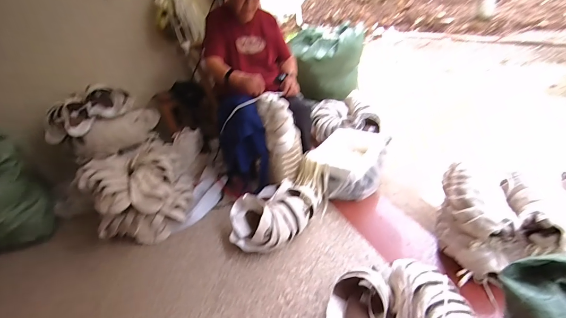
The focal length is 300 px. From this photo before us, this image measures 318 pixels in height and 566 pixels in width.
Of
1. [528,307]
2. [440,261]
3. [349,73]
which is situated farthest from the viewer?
[349,73]

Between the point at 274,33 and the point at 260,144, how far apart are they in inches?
24.04

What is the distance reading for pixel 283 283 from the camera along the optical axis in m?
1.033

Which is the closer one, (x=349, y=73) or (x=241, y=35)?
(x=241, y=35)

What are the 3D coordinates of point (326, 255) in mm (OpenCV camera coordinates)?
(159, 356, 1105)

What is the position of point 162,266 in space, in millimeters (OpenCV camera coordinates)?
(-475, 425, 1188)

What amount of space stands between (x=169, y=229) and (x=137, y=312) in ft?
1.215

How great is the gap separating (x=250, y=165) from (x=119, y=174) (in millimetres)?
575

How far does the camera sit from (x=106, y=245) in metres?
1.343

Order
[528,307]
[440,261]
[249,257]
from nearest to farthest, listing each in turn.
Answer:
1. [528,307]
2. [440,261]
3. [249,257]

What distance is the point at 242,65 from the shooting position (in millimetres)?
1453

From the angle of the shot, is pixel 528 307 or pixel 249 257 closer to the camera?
pixel 528 307

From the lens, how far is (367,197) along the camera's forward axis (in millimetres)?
1347

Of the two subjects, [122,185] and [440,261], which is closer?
[440,261]

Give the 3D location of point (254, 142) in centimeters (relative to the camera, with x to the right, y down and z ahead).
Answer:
(-12.6, -7.0, 130.6)

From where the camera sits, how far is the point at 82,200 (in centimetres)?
155.0

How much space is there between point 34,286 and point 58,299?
0.172 meters

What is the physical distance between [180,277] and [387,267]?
0.748 meters

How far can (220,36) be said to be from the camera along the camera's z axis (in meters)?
1.378

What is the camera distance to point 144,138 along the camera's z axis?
5.400 ft

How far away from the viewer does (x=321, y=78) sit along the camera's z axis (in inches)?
82.85

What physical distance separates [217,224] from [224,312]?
0.428 meters

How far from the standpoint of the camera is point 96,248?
1345 millimetres
